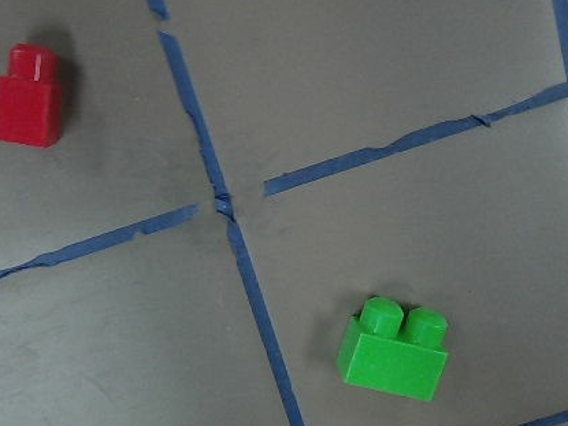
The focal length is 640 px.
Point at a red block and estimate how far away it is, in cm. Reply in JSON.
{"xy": [28, 92], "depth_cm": 36.7}
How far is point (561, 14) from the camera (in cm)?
39.5
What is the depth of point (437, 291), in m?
0.446
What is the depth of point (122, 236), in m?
0.426
